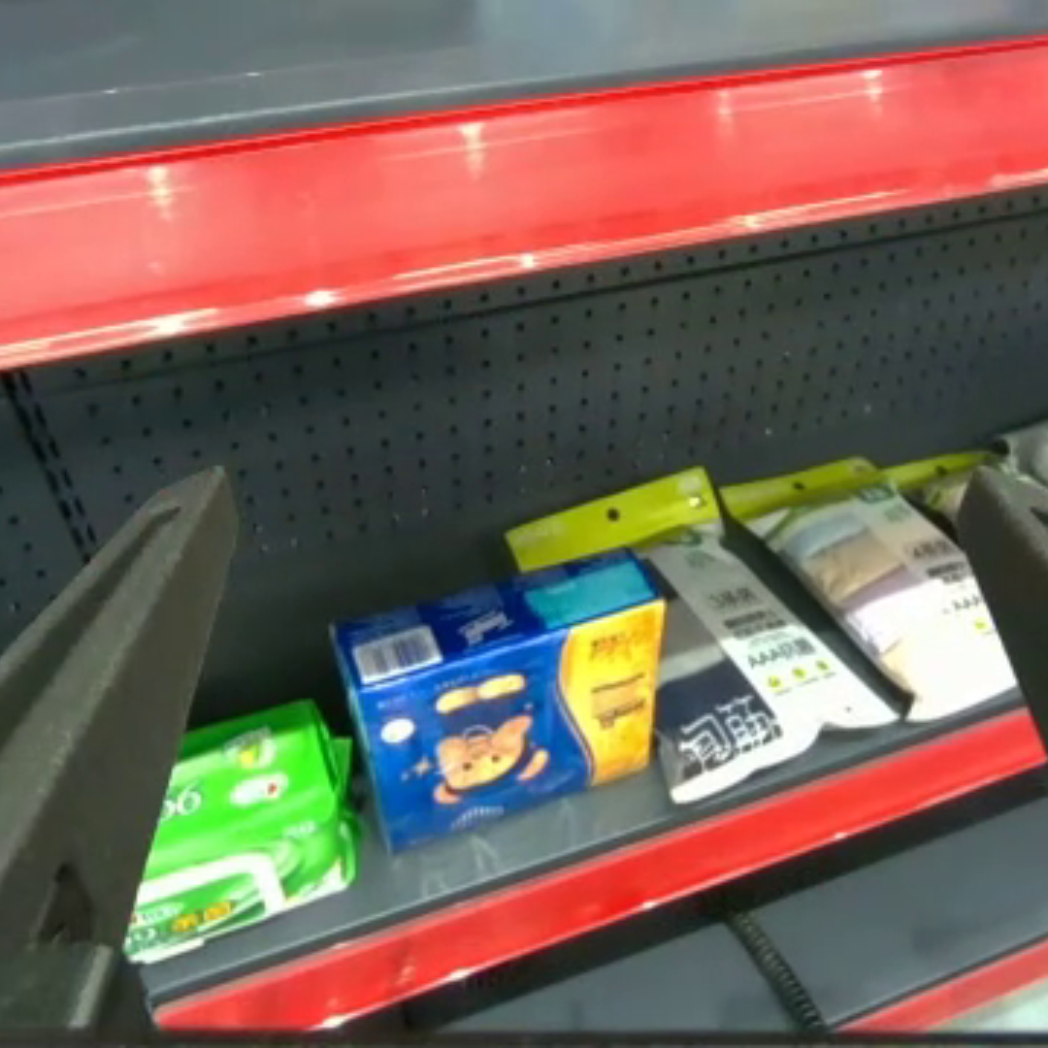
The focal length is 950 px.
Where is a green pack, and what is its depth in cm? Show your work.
Location: (248, 831)
Endpoints: (198, 729), (261, 917)
Span in the image = sqrt((261 - 198)^2 + (917 - 729)^2) = 198 px
Real span ≈ 10.1 cm
Distance from the camera = focal length * real span / span in the image = 950 * 10.1 / 198 = 48.5 cm
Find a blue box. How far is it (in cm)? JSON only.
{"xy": [487, 685], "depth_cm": 46.4}
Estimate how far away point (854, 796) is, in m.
0.575
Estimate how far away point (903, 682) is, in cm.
59.9
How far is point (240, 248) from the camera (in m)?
0.219
